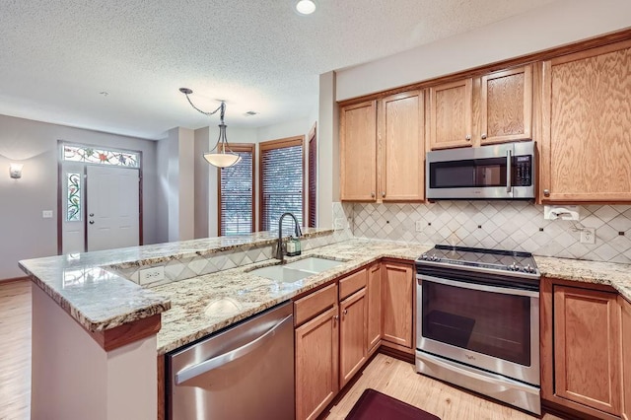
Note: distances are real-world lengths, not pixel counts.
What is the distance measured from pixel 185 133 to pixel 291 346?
5150 millimetres

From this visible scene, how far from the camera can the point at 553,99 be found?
2.04 m

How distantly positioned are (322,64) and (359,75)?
1.27 ft

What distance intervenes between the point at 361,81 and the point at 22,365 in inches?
157

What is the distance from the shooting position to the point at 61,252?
5.21m

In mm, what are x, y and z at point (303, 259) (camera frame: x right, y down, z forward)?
(-102, 410, 2354)

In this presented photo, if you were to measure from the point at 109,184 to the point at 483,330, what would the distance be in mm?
6650

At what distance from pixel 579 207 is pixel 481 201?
653 mm

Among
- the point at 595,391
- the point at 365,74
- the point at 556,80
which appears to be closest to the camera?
the point at 595,391

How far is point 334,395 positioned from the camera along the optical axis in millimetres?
1861

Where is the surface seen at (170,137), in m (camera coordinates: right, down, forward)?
(-2.88, -1.44, 5.66)

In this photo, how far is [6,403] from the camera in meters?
1.98

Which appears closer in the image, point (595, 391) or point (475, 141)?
point (595, 391)

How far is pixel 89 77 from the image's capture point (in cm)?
316

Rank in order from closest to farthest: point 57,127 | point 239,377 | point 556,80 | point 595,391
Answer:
1. point 239,377
2. point 595,391
3. point 556,80
4. point 57,127

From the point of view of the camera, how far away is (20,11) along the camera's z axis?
6.85 feet

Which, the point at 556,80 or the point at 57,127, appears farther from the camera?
the point at 57,127

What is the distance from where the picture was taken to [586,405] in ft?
5.69

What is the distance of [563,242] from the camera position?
2.25 meters

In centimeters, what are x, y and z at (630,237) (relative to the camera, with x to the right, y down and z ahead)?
(225, 19, 204)

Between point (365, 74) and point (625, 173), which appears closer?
point (625, 173)

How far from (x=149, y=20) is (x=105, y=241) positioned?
507cm

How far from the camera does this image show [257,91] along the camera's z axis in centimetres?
362
